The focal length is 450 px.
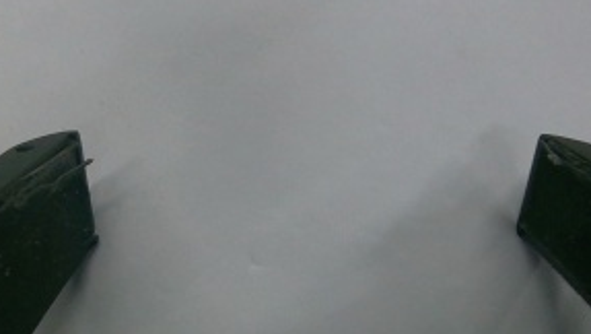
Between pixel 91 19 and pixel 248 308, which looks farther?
pixel 91 19

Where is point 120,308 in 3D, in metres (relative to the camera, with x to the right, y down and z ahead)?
(-0.036, 0.029, 0.090)

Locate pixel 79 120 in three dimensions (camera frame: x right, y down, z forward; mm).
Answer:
(-53, -11, 106)

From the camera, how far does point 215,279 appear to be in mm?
93

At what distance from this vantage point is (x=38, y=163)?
0.07 metres

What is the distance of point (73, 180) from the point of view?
3.07 inches

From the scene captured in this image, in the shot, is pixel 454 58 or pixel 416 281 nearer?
pixel 416 281

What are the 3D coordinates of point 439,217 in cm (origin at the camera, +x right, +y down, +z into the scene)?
(3.2, 1.1, 10.1)

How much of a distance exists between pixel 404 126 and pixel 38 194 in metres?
0.08

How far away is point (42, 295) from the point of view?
70 millimetres

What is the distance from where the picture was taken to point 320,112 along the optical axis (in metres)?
0.11

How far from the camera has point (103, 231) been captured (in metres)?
0.10

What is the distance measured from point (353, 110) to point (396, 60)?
0.02 metres

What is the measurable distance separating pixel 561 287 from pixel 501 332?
0.056 ft

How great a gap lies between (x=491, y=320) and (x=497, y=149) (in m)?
0.04

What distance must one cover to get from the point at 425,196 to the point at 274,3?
0.215ft

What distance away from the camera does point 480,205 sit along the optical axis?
10.3cm

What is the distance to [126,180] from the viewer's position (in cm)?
10.1

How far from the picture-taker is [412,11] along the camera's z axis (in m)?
0.12

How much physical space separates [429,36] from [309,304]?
0.251ft
